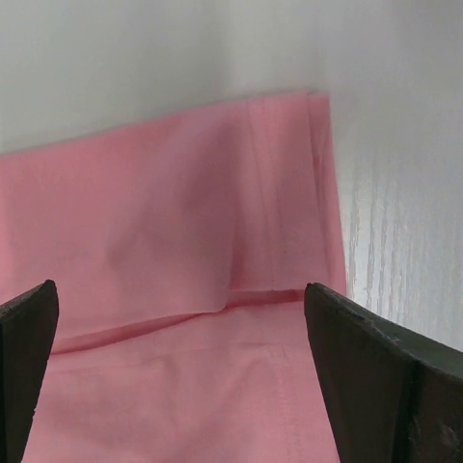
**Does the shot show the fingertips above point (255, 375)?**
yes

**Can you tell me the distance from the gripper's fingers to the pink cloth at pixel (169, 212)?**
57 mm

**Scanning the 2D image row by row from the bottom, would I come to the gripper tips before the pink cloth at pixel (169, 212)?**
yes

